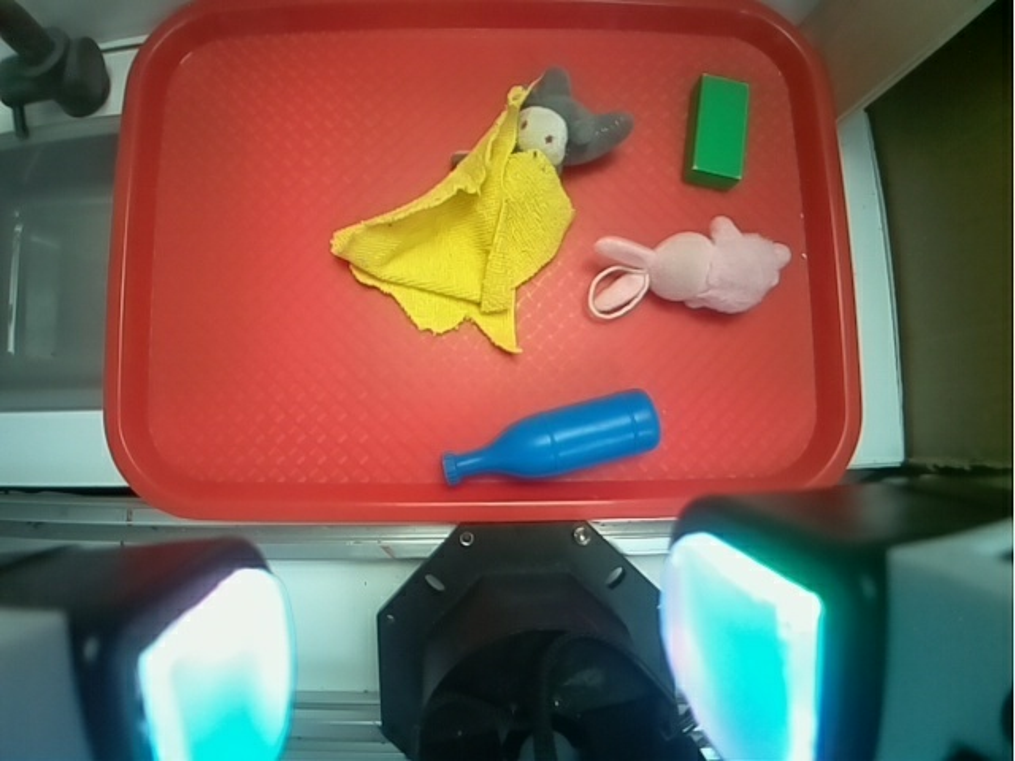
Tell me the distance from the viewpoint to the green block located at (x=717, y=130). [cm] roughly 27.8 cm
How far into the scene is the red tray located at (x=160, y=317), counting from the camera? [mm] roughly 281 mm
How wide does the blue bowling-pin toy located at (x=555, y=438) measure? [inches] roughly 1.3 in
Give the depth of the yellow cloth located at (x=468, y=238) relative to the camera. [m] roughly 0.272 m
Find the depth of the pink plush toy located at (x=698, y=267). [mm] roughly 255 mm
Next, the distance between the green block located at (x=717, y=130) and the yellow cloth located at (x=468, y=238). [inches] roughly 5.9 in
